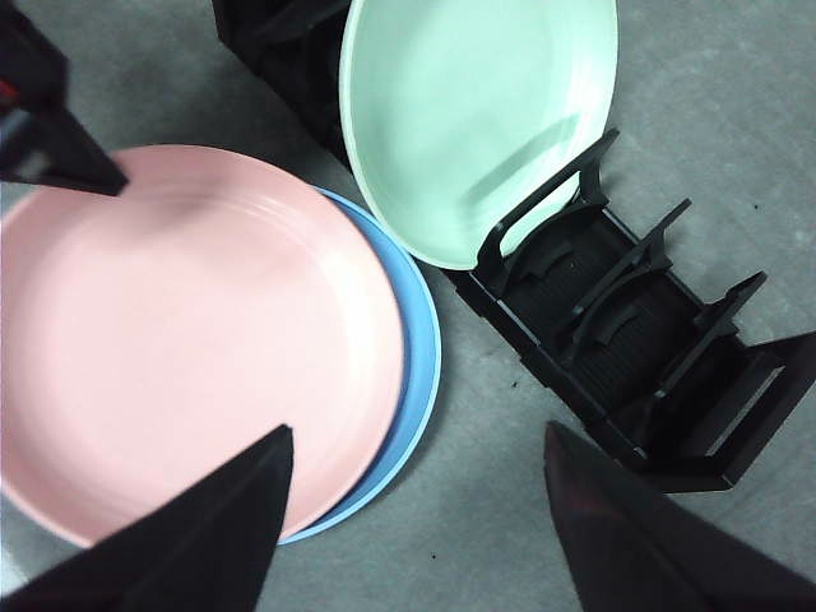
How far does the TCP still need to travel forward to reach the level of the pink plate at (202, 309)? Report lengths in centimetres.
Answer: 19.3 cm.
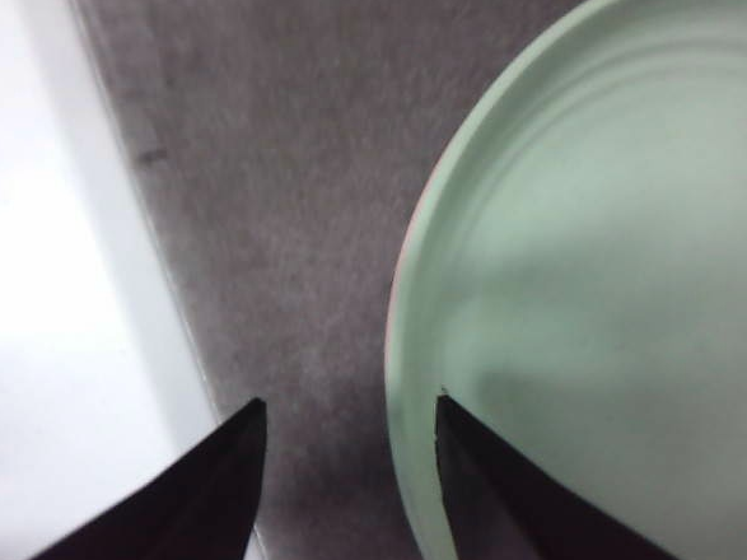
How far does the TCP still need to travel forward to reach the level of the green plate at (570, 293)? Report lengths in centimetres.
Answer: 5.9 cm.
